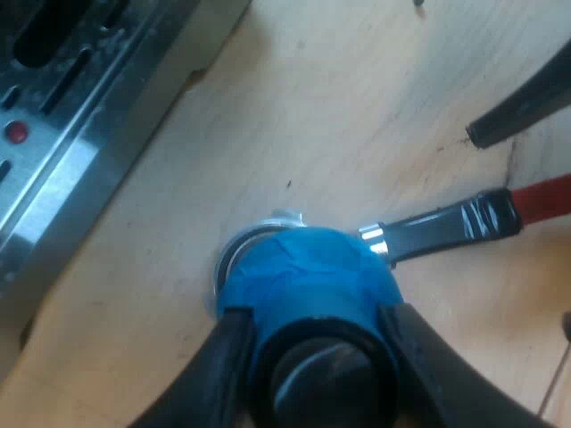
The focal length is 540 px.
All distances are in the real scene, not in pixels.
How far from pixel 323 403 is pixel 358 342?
0.011 meters

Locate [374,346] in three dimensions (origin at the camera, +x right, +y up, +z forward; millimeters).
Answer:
(14, -20, 91)

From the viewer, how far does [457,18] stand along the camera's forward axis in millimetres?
333

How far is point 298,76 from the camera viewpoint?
0.316 meters

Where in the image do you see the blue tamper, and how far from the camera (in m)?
(303, 275), 0.119 m

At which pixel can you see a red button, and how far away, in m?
(16,131), 0.237 m

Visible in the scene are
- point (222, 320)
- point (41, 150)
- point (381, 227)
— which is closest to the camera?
point (222, 320)

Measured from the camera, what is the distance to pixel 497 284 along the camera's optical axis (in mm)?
300

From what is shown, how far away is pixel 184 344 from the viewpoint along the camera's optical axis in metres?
0.278

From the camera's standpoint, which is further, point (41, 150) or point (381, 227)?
point (381, 227)

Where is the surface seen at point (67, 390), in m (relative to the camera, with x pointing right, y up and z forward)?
(-0.111, -0.080, 0.268)

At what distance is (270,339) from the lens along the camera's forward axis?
0.295 feet

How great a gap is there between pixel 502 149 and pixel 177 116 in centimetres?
18.8

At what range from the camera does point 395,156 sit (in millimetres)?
311

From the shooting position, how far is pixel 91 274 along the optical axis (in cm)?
28.1

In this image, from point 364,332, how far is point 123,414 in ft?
0.703

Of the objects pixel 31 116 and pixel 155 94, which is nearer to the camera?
pixel 31 116

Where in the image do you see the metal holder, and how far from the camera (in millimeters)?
(234, 249), 287 millimeters

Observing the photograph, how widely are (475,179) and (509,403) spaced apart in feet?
0.826

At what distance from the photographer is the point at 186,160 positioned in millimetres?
299
